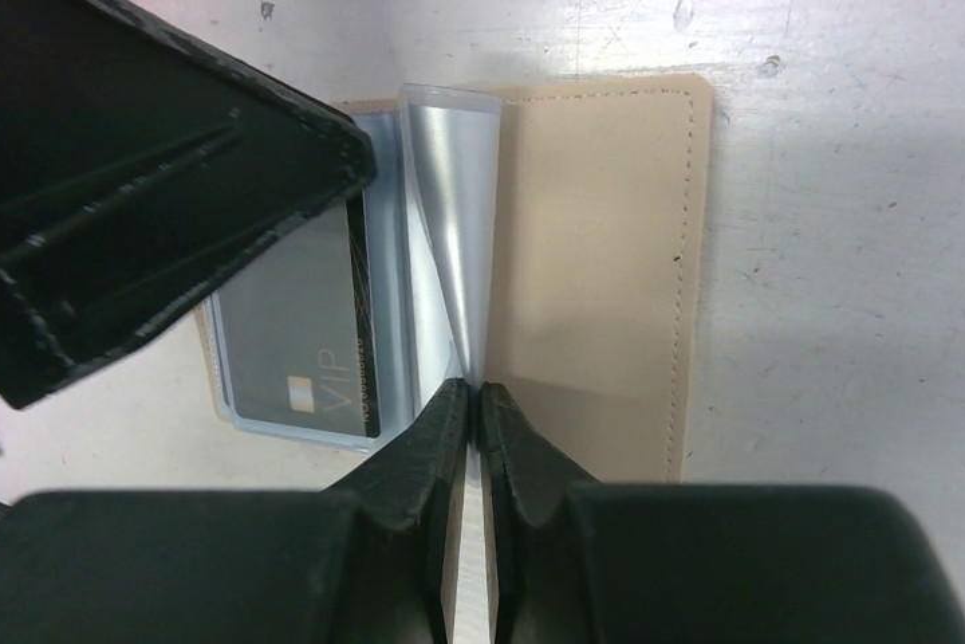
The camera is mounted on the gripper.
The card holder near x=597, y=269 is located 4.4 cm from the end effector's fingertips.
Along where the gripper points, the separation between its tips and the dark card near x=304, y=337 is 2.1 cm.
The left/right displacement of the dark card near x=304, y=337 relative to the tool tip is 4.8 cm to the left.
